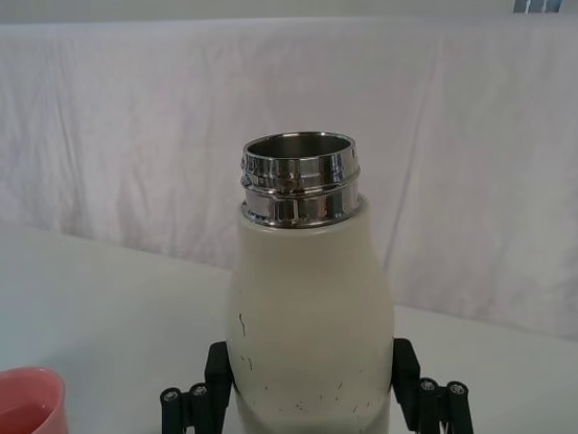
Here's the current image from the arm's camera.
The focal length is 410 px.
> which one closer to camera, point 61,169 or point 158,260?
Point 158,260.
> Answer this for the image: point 325,238 closer to the camera than point 423,283? Write 1 for yes and 0 for no.
1
> how far away is point 4,426 from the camera in this shot
26.3 centimetres.
> From where this photo was taken, how far away is point 382,403?
15.6 centimetres.
> Quick one: depth of point 447,347?
40.7 centimetres.
